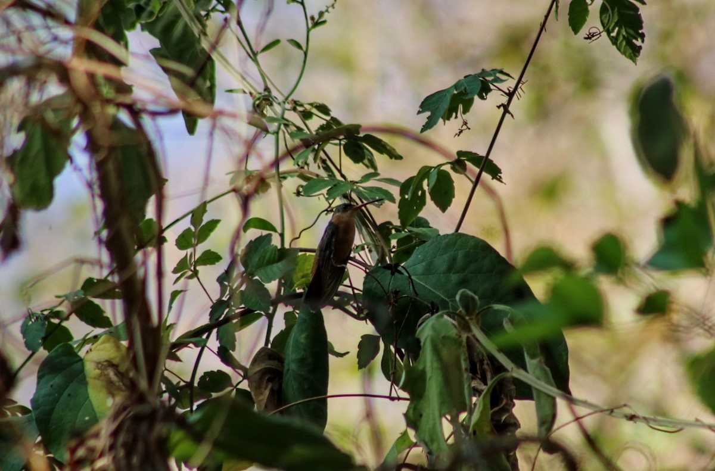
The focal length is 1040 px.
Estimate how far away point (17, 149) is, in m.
0.647
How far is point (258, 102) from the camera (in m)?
0.791
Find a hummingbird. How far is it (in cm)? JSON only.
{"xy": [333, 255], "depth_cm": 73.6}
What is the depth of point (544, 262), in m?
0.433
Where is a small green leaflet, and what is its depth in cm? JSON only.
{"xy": [459, 96], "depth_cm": 73.0}
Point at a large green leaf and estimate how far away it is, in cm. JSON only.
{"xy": [442, 292], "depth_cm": 66.9}
